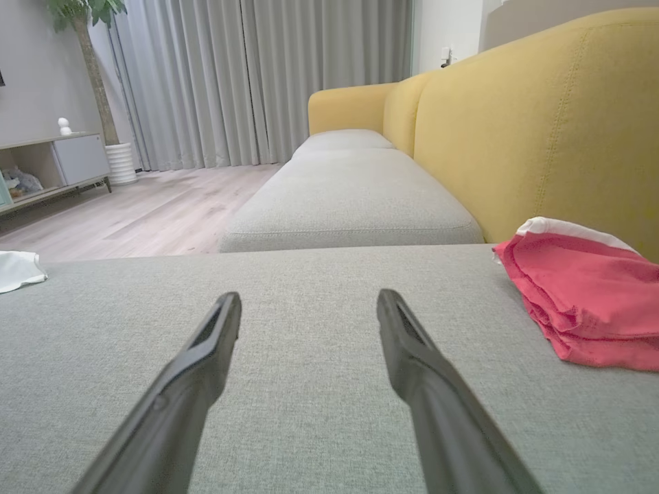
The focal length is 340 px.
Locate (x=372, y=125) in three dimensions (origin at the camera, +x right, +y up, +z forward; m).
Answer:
(0.332, 0.950, 2.781)

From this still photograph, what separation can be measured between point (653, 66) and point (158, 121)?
4.041 metres

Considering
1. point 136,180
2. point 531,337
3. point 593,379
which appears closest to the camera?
point 593,379

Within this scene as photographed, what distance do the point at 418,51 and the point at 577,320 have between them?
3.222 meters

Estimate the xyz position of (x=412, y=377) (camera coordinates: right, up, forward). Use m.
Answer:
(0.020, -0.032, 0.081)

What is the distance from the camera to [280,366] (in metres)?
0.252

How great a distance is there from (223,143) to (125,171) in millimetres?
1052

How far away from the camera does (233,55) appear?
3398 mm

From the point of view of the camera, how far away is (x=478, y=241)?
70.5 centimetres

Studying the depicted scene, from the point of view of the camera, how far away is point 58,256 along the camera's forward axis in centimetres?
151.7

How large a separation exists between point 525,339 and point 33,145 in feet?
10.080

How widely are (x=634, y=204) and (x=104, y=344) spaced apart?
762 millimetres

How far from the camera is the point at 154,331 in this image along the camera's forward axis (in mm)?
295

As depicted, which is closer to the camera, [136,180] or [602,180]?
[602,180]

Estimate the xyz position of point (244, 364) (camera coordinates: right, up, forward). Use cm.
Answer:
(-6.7, -9.2, 25.4)

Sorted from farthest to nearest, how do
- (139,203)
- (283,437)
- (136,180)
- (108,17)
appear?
1. (136,180)
2. (108,17)
3. (139,203)
4. (283,437)

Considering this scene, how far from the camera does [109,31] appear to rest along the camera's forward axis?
130.29 inches

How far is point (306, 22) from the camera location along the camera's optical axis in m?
3.296

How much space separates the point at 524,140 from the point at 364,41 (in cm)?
323.7

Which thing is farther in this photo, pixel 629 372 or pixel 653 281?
pixel 653 281

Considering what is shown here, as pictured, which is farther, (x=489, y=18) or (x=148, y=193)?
(x=148, y=193)

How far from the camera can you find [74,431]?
20.2 cm

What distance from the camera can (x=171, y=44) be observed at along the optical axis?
11.063 feet
